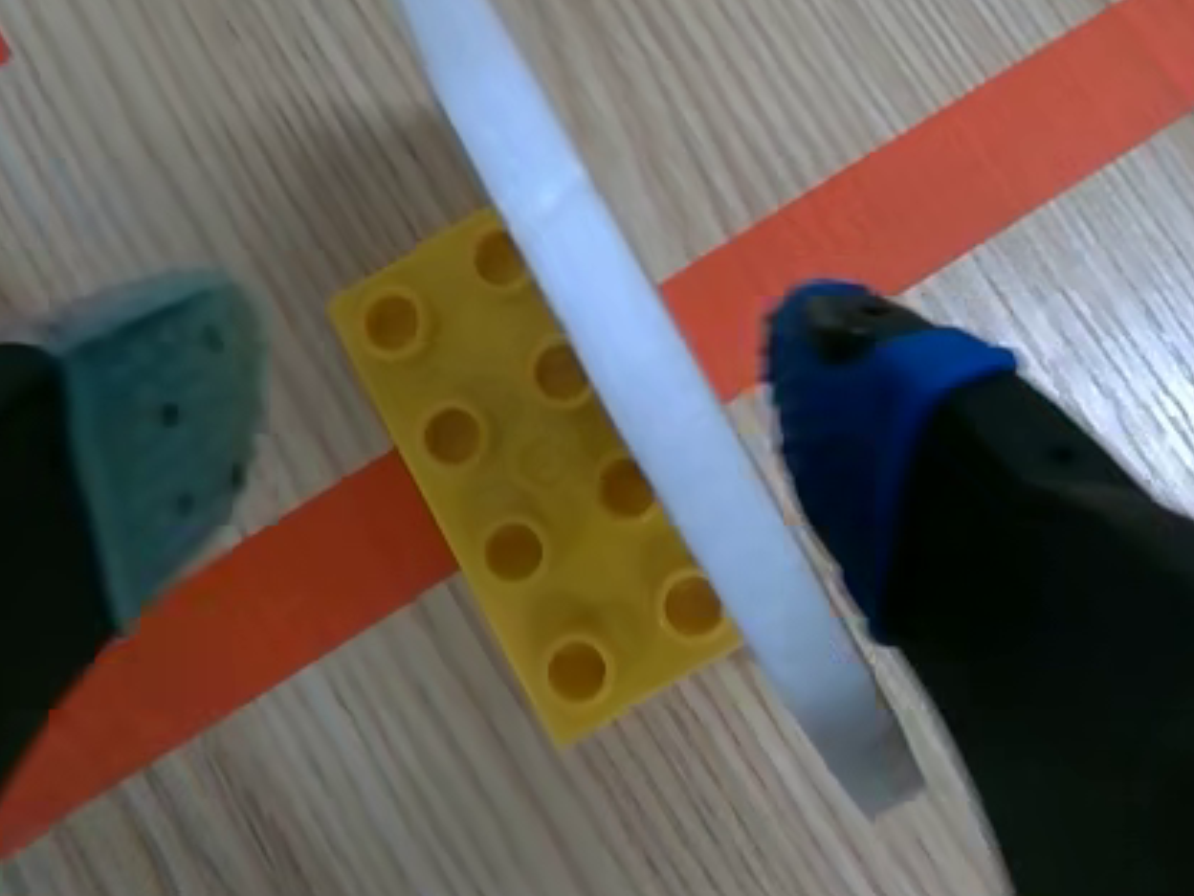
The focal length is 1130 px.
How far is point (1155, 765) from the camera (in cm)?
7.8
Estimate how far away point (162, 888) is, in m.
0.159
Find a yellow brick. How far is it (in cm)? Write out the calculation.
Location: (589, 590)
Edges: (400, 263), (648, 693)
Size in pixels = √((648 − 400)² + (693 − 263)²) = 496 px
Real size ≈ 6.3 cm
Distance = focal length × real size / size in pixels = 1130 × 6.3 / 496 = 14.4 cm
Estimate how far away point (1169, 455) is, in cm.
16.8
